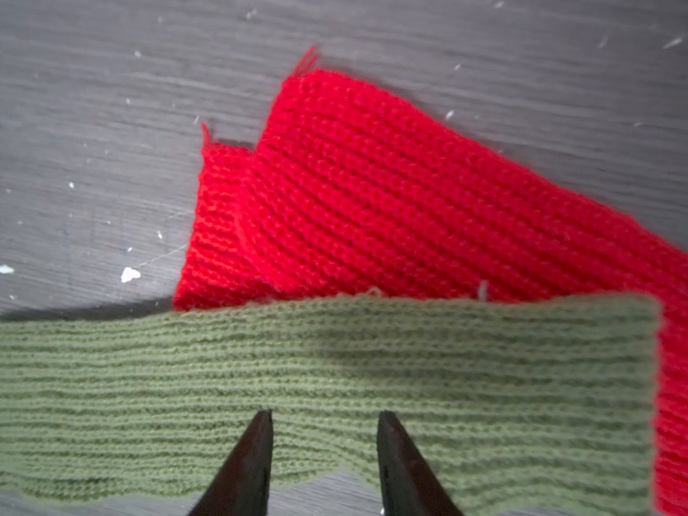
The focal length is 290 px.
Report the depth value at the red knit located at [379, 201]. 12.3 centimetres
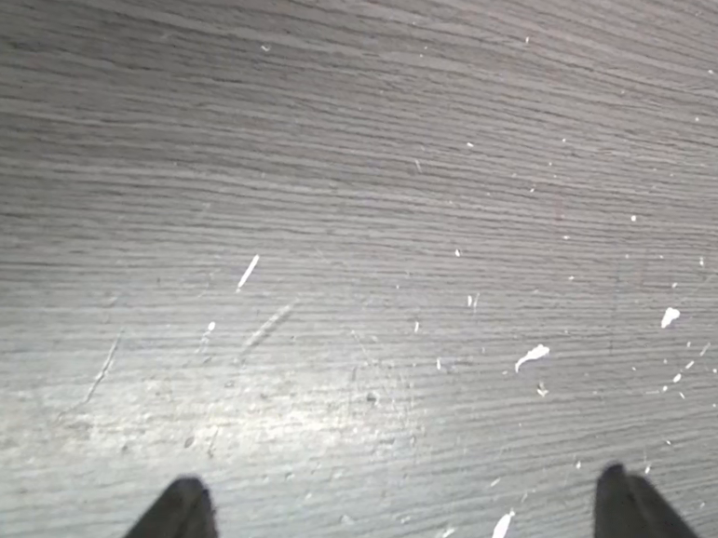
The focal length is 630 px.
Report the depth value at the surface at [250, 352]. 18.1 centimetres
